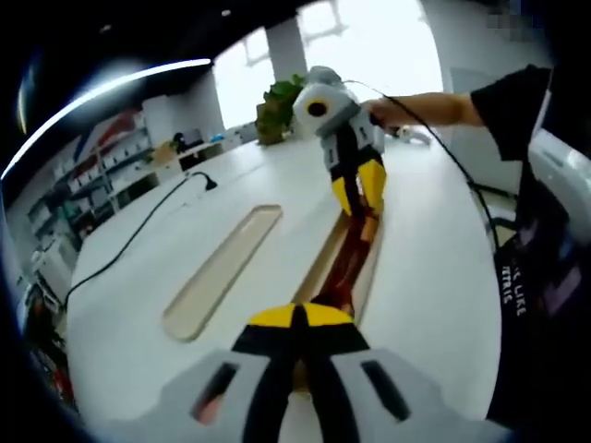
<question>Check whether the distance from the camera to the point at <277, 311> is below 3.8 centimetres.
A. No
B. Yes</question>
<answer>A</answer>
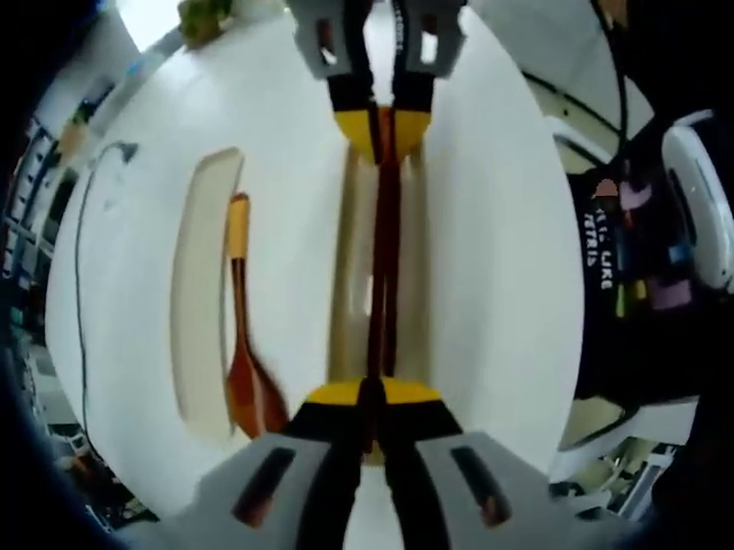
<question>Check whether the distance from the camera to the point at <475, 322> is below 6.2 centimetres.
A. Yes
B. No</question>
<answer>B</answer>
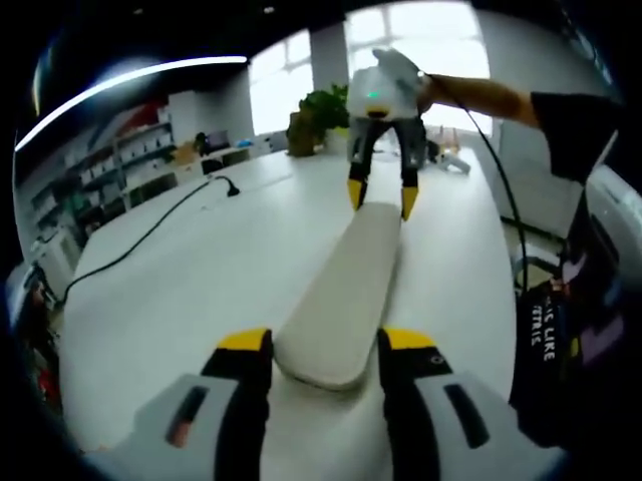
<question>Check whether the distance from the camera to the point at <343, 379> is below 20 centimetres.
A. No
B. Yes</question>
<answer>B</answer>
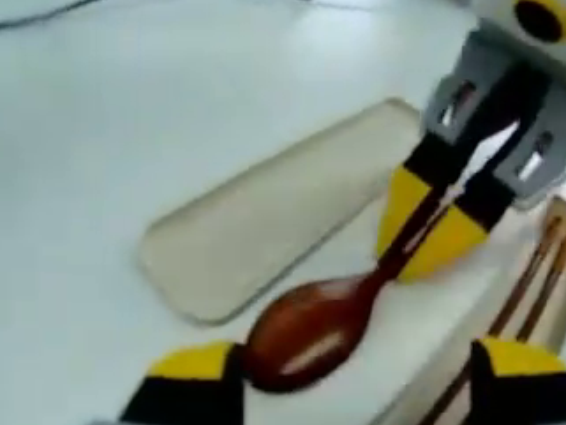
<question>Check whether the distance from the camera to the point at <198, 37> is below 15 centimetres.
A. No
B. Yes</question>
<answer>A</answer>
